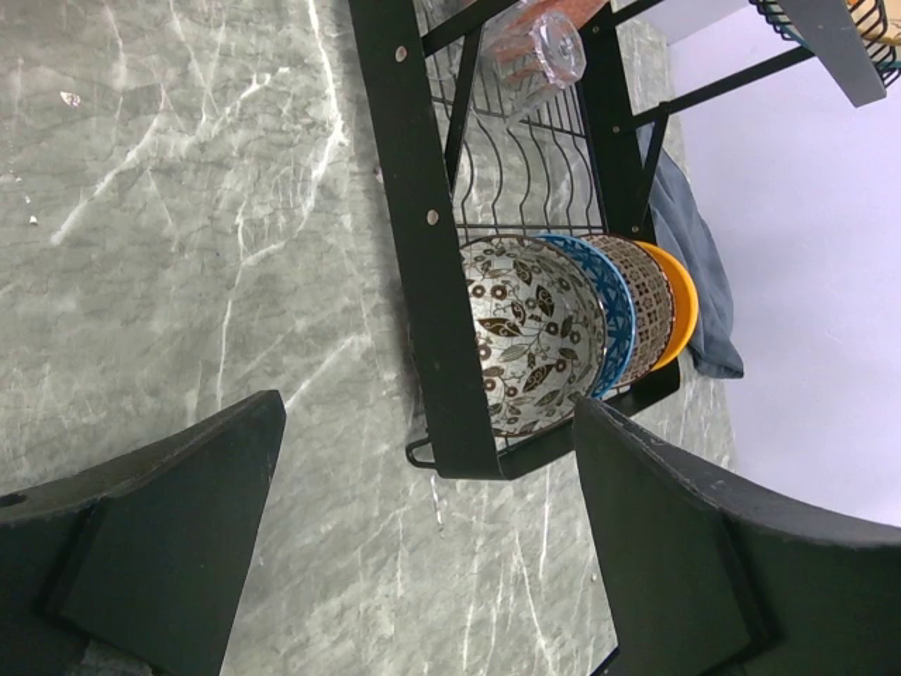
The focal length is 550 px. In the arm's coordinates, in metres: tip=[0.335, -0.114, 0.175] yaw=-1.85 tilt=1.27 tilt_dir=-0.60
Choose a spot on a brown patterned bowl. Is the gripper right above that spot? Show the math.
Brown patterned bowl: at (537, 306)
Spot straight below the gripper: (193, 436)
Offset right in the picture: about 0.179 m
Offset up in the picture: about 0.091 m
Picture right, in the arm's axes = (cos(yaw), sin(yaw)) = (cos(-1.85), sin(-1.85)) = (-0.276, -0.961)
Picture up, in the arm's axes = (-sin(yaw), cos(yaw)) = (0.961, -0.276)
Move = offset right * picture right + offset up * picture up = 0.179 * (-0.276, -0.961) + 0.091 * (0.961, -0.276) = (0.038, -0.197) m
New position = tip + move = (0.335, -0.114) + (0.038, -0.197) = (0.373, -0.311) m
Length of the move = sqrt(0.038^2 + (-0.197)^2) = 0.201 m
Lined up (within 0.02 m)? 0.201 >= 0.02, so no
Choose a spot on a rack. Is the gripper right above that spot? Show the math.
Rack: at (545, 158)
Spot straight below the gripper: (193, 436)
Offset right in the picture: about 0.286 m
Offset up in the picture: about 0.276 m
Picture right, in the arm's axes = (cos(yaw), sin(yaw)) = (cos(-1.85), sin(-1.85)) = (-0.276, -0.961)
Picture up, in the arm's axes = (-sin(yaw), cos(yaw)) = (0.961, -0.276)
Move = offset right * picture right + offset up * picture up = 0.286 * (-0.276, -0.961) + 0.276 * (0.961, -0.276) = (0.186, -0.351) m
New position = tip + move = (0.335, -0.114) + (0.186, -0.351) = (0.521, -0.465) m
Length of the move = sqrt(0.186^2 + (-0.351)^2) = 0.397 m
Lined up (within 0.02 m)? 0.397 >= 0.02, so no
